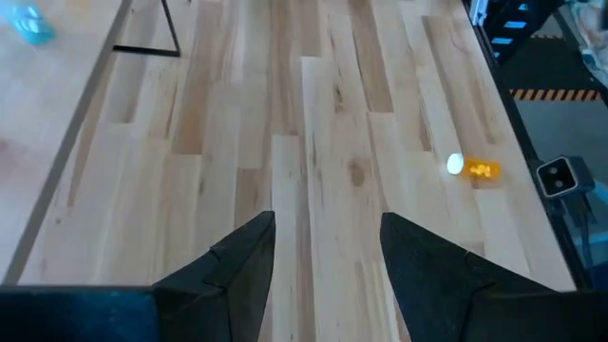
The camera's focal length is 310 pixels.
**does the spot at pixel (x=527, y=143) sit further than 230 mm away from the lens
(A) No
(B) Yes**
B

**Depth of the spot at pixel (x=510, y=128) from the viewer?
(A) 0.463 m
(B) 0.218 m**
A

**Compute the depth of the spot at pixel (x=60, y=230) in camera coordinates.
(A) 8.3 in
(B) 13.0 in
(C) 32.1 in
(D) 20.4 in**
B

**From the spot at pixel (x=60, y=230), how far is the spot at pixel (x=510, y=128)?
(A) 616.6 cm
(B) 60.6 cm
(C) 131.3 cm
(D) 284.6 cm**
B

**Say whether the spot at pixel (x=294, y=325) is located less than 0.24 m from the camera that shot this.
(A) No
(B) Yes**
A

